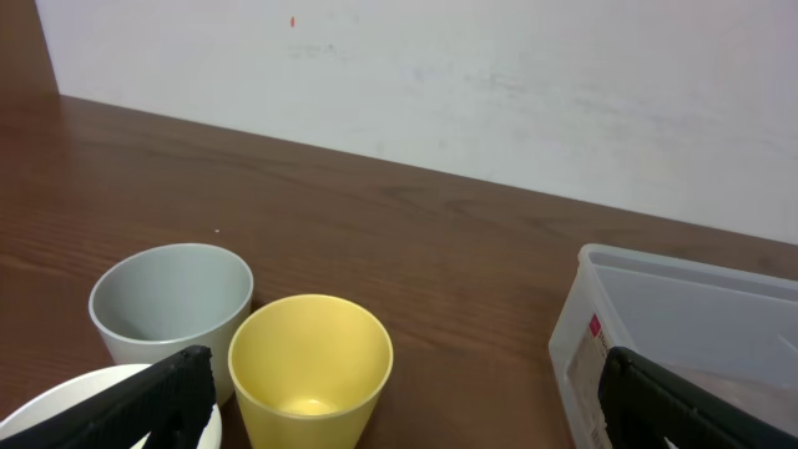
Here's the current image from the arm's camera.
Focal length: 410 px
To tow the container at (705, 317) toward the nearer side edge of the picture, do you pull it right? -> yes
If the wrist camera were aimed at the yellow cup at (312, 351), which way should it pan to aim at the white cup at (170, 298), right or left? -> left
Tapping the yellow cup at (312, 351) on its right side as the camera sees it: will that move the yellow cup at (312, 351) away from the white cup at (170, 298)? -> no
